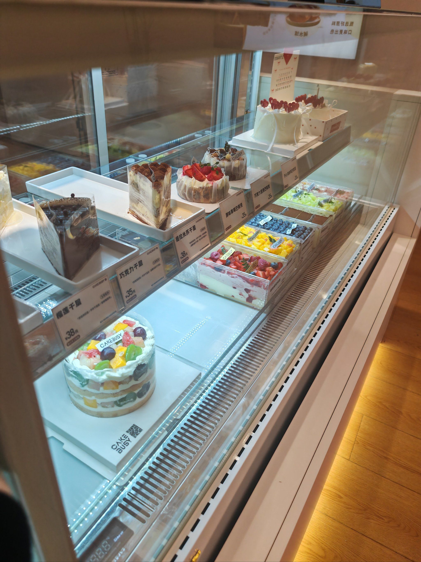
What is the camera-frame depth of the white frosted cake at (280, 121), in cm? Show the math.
Edge pixels: (254, 121), (301, 121)
Real size parallel to the image plane ≈ 13.8 cm
Size in pixels = 301 - 254 = 47 px
Focal length ≈ 440 px
Depth = focal length × real size / size in pixels = 440 × 13.8 / 47 = 129.2 cm
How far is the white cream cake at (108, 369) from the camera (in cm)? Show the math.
Edge pixels: (122, 316), (122, 415)
Real size parallel to the image plane ≈ 17.0 cm
Size in pixels = 415 - 316 = 99 px
Depth = focal length × real size / size in pixels = 440 × 17.0 / 99 = 75.6 cm
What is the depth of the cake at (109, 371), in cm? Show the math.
Edge pixels: (121, 317), (121, 415)
Real size parallel to the image plane ≈ 17.0 cm
Size in pixels = 415 - 317 = 98 px
Depth = focal length × real size / size in pixels = 440 × 17.0 / 98 = 76.3 cm
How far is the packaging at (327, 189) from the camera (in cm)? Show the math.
Edge pixels: (295, 186), (352, 195)
Real size parallel to the image plane ≈ 20.2 cm
Size in pixels = √((352 - 295)² + (195 - 186)²) = 58 px
Depth = focal length × real size / size in pixels = 440 × 20.2 / 58 = 153.2 cm
